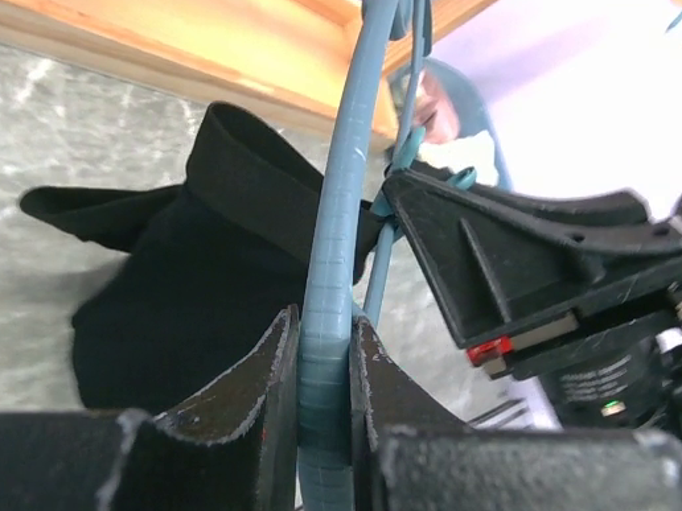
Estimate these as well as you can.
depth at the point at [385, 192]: 216 millimetres
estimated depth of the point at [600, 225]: 232 millimetres
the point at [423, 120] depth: 788 millimetres
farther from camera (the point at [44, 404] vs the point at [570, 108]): The point at [570, 108]
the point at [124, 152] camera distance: 479 millimetres
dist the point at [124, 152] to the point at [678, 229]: 442 millimetres
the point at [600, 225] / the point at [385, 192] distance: 101 millimetres
